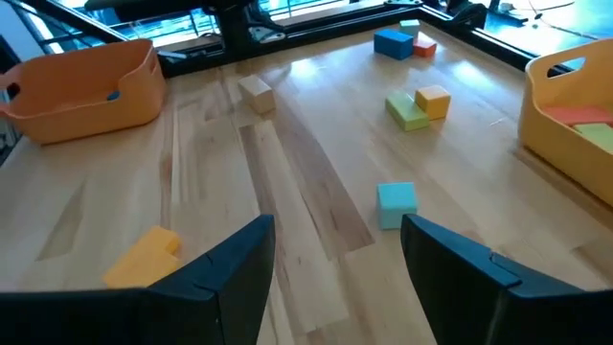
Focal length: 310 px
Input: what's the side-to-side gap from the fingers to the teal cube at (397,203)
Reply in plain English.
Output: 58 mm to the right, more or less.
Input: What is the depth gap between the gripper fingertips and the teal cube at (397,203), along the approach direction only? Reply in plain English.
Output: 134 mm or so.
